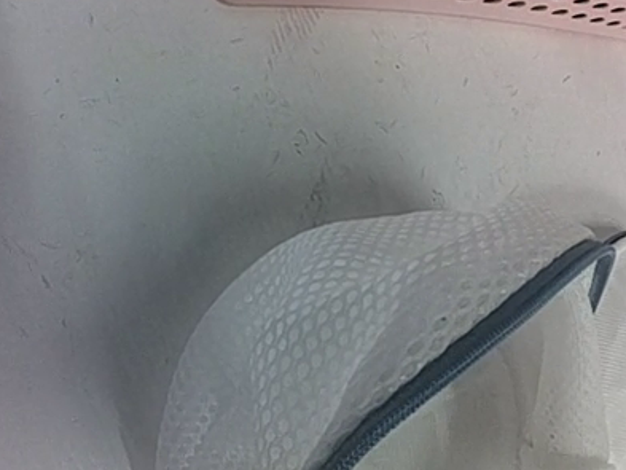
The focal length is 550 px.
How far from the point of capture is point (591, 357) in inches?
6.30

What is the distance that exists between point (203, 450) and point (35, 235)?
93 millimetres

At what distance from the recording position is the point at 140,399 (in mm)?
181

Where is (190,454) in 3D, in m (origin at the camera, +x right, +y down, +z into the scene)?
(-0.040, 0.072, 0.165)

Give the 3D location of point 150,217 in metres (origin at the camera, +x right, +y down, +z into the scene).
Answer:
(-0.058, -0.006, 0.188)

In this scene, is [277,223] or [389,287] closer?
[389,287]

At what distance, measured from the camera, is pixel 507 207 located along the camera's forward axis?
239 millimetres

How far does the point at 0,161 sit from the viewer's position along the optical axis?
0.172 m

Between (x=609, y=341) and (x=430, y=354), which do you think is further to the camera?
(x=609, y=341)

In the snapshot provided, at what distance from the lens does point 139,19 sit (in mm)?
192

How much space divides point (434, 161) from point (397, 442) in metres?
0.117

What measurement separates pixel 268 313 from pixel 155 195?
6.4 centimetres

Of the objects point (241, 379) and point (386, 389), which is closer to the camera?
point (386, 389)

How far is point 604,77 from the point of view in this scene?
273 mm

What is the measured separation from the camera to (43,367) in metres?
0.171

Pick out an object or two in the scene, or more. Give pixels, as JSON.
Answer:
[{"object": "laundry bag", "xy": [368, 327]}]

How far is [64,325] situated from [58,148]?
63 millimetres

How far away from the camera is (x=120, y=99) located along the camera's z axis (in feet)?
0.615
